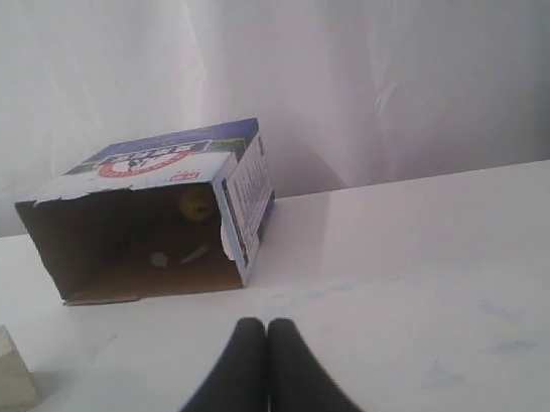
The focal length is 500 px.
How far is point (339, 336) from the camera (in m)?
0.464
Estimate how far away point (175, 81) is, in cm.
73.5
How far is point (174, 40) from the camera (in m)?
0.705
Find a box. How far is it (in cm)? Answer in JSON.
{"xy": [160, 216], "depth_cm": 78.6}
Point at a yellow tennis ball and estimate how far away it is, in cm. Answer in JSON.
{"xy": [197, 207], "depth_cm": 70.8}
